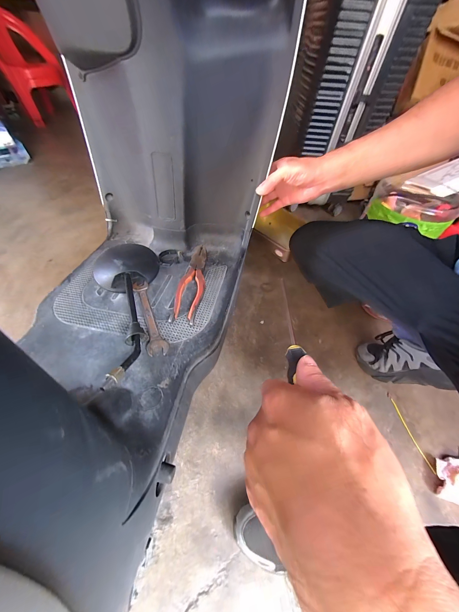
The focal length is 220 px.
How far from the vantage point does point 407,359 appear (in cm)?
52.9

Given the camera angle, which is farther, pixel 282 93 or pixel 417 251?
pixel 417 251

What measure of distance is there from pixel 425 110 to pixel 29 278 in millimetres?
1100

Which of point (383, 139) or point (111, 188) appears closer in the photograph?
point (383, 139)

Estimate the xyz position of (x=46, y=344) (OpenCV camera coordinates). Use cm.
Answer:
(-24.7, 5.3, 28.7)

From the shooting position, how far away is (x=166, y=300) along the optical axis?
359mm

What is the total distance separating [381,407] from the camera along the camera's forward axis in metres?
0.555

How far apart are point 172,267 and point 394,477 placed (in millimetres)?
400

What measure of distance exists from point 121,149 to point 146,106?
0.116 m

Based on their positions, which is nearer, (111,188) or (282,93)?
(282,93)

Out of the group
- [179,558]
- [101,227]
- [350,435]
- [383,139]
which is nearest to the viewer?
[350,435]

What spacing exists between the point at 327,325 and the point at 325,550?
691 mm

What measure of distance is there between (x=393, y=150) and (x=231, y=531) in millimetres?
703

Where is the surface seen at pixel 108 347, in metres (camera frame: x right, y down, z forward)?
(-0.166, 0.057, 0.293)

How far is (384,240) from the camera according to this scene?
0.446m

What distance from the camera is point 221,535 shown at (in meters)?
0.398

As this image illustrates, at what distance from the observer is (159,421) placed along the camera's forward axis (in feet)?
0.782

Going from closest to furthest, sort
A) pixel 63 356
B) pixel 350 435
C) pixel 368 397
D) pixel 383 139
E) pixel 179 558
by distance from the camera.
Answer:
pixel 350 435 → pixel 63 356 → pixel 383 139 → pixel 179 558 → pixel 368 397

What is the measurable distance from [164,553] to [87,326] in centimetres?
43.3

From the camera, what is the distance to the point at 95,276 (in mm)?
381

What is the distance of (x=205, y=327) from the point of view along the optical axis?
331mm

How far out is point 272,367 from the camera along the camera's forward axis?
1.991ft

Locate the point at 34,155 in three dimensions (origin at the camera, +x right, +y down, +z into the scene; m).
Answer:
(-1.331, -1.024, 1.493)
